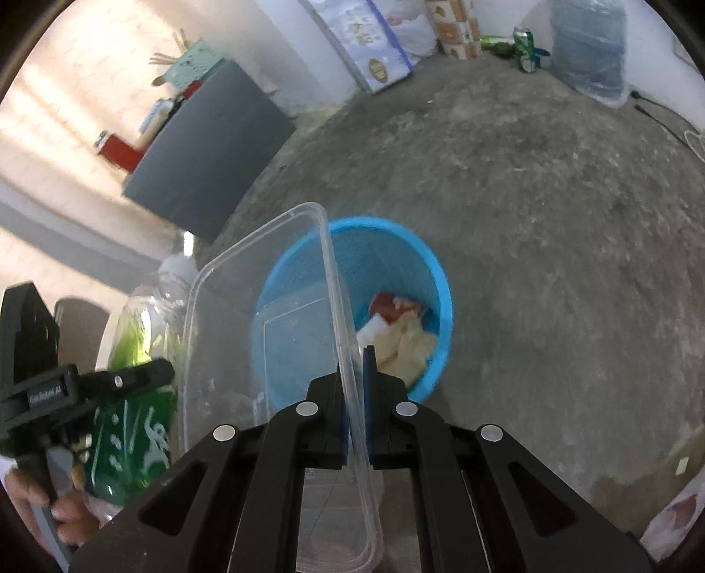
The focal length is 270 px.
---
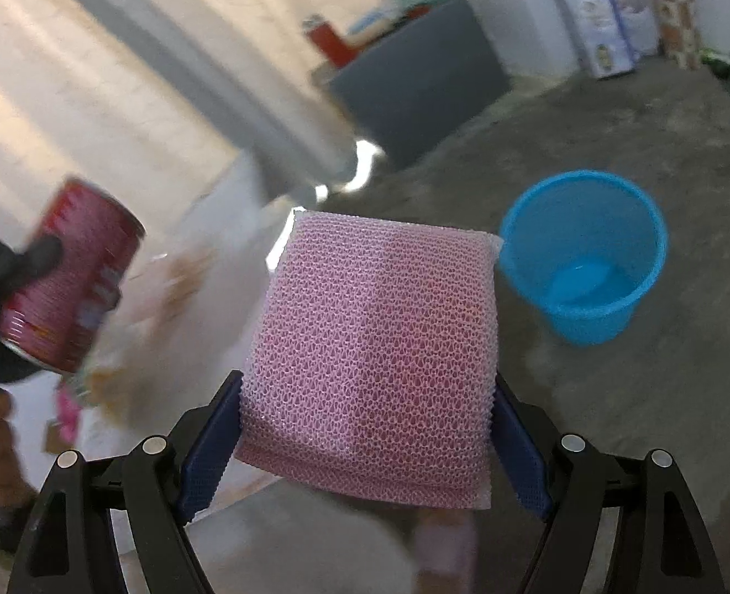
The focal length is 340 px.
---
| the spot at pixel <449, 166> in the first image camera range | 0.540 m |
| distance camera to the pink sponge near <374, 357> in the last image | 0.099 m |
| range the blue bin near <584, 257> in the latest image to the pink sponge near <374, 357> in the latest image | 0.632 m |
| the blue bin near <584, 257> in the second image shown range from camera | 0.559 m |
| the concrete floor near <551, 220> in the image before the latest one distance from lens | 0.405 m |
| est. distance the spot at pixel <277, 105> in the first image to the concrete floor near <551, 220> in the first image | 0.960 m |
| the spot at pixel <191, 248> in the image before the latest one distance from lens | 0.935 m |
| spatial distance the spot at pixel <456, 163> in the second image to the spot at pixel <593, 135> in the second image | 0.431 m |
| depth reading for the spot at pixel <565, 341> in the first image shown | 0.340 m |
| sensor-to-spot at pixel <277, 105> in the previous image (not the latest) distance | 0.807 m |
